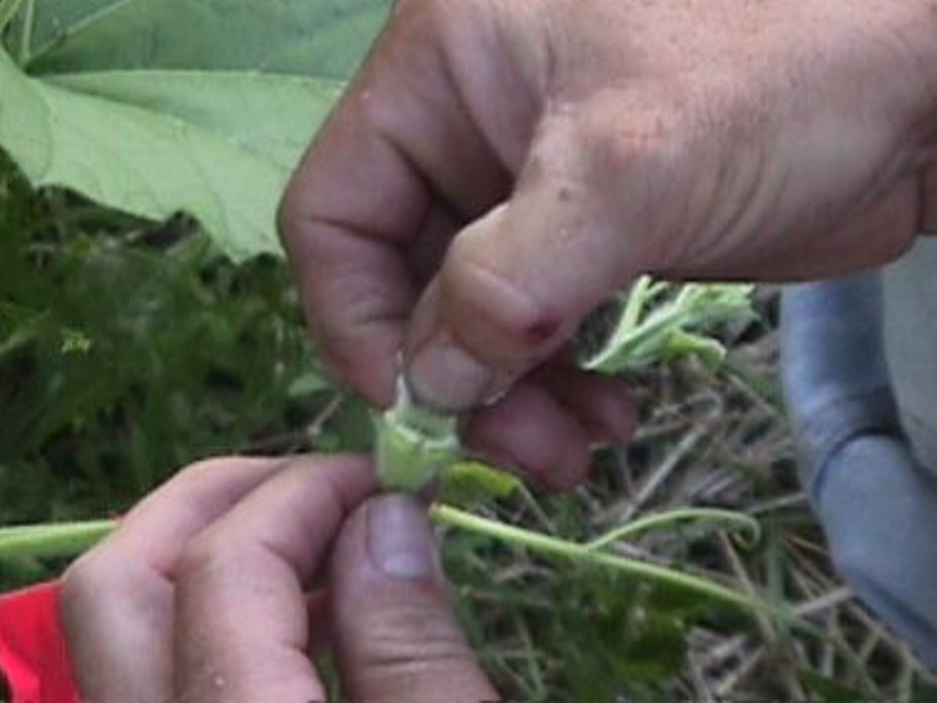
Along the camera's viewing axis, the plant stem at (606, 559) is 86.7 centimetres out.
